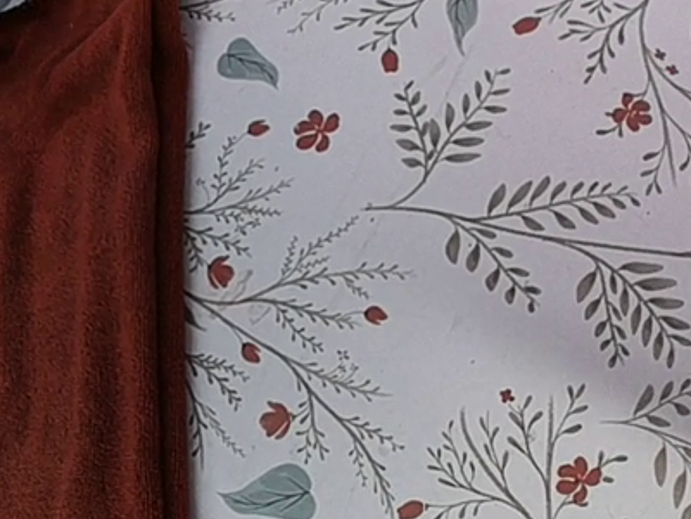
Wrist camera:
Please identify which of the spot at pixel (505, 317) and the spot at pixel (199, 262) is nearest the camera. the spot at pixel (505, 317)
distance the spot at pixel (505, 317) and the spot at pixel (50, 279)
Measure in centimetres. about 17.0 cm
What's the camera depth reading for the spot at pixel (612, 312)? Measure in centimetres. about 16.2 cm
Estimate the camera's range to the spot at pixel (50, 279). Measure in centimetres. about 21.4 cm
